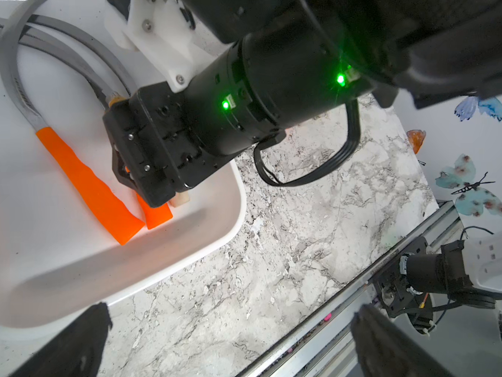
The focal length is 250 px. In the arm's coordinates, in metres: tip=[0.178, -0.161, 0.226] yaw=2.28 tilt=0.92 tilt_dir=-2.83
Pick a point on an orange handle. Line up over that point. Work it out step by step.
Orange handle: at (108, 208)
Going straight down, the gripper lands at: (148, 290)
Offset right in the picture ~ -0.041 m
Offset up in the picture ~ 0.076 m
Picture right, in the arm's axes = (cos(yaw), sin(yaw)) = (cos(2.28), sin(2.28)) = (-0.651, 0.759)
Picture up, in the arm's axes = (-sin(yaw), cos(yaw)) = (-0.759, -0.651)
Move = offset right * picture right + offset up * picture up = -0.041 * (-0.651, 0.759) + 0.076 * (-0.759, -0.651) = (-0.031, -0.081) m
New position = tip + move = (0.178, -0.161) + (-0.031, -0.081) = (0.147, -0.242) m
Length of the move = sqrt((-0.031)**2 + (-0.081)**2) = 0.087 m
Lined up before moving (within 0.02 m)? 0.087 >= 0.02, so no
